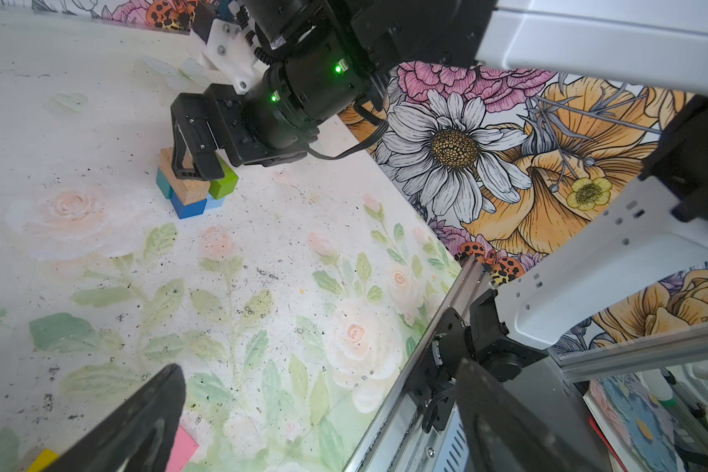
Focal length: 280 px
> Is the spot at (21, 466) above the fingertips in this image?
No.
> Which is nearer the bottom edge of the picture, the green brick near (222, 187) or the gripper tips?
The gripper tips are closer to the bottom edge than the green brick near (222, 187).
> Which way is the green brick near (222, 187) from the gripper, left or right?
The green brick near (222, 187)? left.
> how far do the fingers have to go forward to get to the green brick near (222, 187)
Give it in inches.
10.7 in more.
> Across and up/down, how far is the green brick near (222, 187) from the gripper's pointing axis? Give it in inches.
It's 4.8 in left and 1.4 in down in the gripper's frame.
